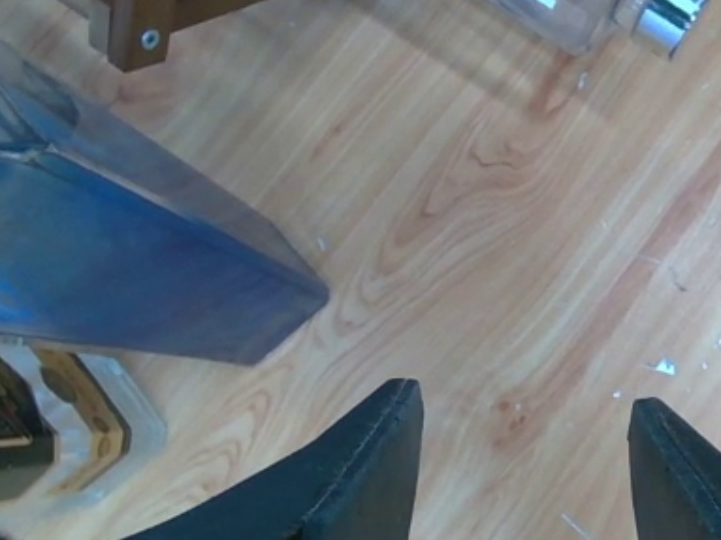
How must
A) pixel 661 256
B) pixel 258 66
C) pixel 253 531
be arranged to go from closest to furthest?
pixel 253 531, pixel 661 256, pixel 258 66

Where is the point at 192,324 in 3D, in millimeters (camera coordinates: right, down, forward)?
(-64, 22, 340)

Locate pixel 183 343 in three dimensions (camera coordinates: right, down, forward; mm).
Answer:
(-70, 30, 350)

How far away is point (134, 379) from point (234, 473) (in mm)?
73

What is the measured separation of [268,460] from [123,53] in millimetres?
221

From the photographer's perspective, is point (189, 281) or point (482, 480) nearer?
point (189, 281)

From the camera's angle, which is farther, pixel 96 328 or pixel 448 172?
pixel 448 172

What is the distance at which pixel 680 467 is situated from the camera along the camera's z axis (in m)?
0.097

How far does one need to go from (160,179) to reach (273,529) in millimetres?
211

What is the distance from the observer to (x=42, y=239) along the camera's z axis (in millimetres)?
227

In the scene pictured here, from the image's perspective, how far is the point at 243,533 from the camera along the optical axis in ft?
0.272

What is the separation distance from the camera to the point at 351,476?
0.099 meters

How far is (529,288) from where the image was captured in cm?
41.7

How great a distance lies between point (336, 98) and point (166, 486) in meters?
0.223

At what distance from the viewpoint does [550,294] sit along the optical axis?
0.414 metres

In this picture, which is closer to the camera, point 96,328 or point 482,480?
point 96,328

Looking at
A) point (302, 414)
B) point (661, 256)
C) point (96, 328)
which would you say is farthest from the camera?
point (302, 414)

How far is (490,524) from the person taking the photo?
1.322ft

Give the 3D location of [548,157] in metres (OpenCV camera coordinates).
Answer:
(0.100, -0.060, 0.426)

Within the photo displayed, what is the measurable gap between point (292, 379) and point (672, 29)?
0.254 m

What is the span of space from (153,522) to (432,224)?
0.691 feet

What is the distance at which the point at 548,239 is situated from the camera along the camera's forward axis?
0.419 meters

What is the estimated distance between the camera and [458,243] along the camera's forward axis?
430 millimetres
